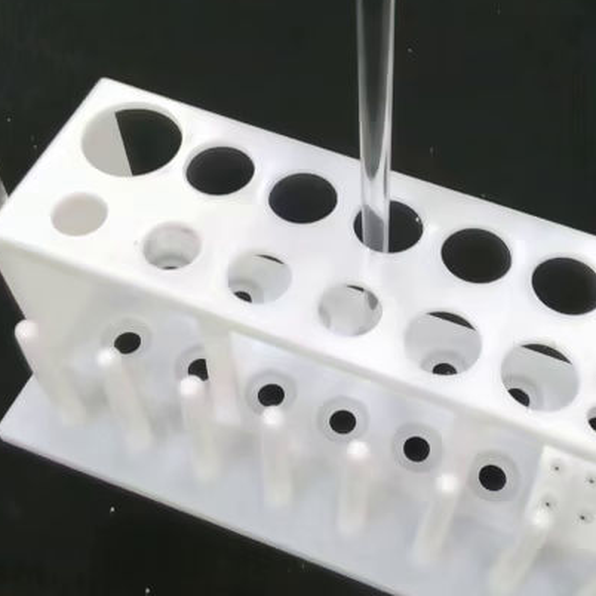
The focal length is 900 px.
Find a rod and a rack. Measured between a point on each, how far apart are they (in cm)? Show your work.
Rod: pixel (377, 49), depth ≈ 19.3 cm
Rack: pixel (386, 331), depth ≈ 25.6 cm
Difference across the image ≈ 6.7 cm
Depth difference = 25.6 - 19.3 = 6.3 cm
Distance = sqrt(difference across the image^2 + depth difference^2) = sqrt(6.7^2 + 6.3^2) = 9.2 cm
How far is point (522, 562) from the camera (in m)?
0.270
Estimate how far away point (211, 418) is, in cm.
28.4
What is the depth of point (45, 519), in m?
0.308
